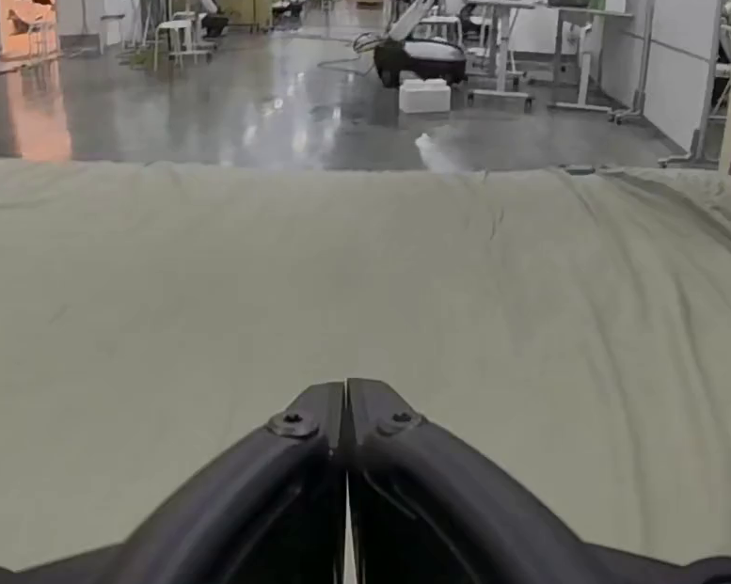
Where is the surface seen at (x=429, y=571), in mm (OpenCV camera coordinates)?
(10, 45, 80)

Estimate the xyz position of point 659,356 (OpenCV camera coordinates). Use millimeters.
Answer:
(287, 78, 486)

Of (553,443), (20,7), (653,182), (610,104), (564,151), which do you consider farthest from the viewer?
(20,7)

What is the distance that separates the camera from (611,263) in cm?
64.4

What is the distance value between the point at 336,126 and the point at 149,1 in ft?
13.342

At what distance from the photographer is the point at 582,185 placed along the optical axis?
0.873 m

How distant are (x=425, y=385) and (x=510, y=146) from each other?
2.459 meters

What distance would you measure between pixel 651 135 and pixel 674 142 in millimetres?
234

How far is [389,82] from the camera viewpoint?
373.4 cm

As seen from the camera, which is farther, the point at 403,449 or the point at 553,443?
the point at 553,443

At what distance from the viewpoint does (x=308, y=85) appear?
13.111 ft

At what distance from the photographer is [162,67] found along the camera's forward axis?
15.482 feet

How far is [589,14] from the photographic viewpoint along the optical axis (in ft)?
10.468

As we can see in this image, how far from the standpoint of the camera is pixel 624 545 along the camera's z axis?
1.057 ft

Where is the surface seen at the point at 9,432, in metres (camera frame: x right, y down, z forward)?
(-0.289, 0.134, 0.380)

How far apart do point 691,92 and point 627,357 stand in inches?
98.73

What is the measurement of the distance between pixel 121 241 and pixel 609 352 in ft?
1.997

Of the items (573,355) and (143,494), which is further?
(573,355)

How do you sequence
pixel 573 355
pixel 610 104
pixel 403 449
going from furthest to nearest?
1. pixel 610 104
2. pixel 573 355
3. pixel 403 449

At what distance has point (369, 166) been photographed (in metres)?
2.441

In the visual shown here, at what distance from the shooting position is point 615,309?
0.561 meters

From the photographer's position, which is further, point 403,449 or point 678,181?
point 678,181

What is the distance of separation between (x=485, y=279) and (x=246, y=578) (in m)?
0.576
